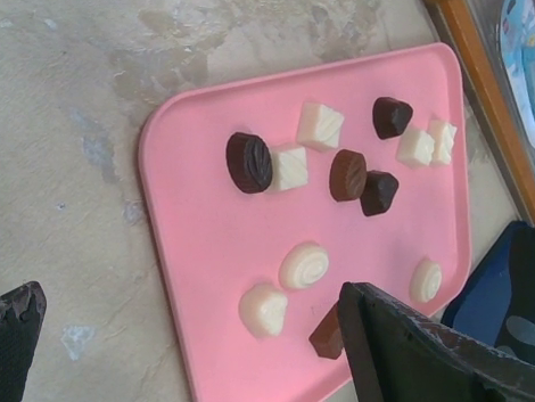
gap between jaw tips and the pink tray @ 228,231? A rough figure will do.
14 centimeters
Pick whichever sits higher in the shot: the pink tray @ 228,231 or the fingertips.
the pink tray @ 228,231
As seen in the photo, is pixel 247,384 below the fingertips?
yes
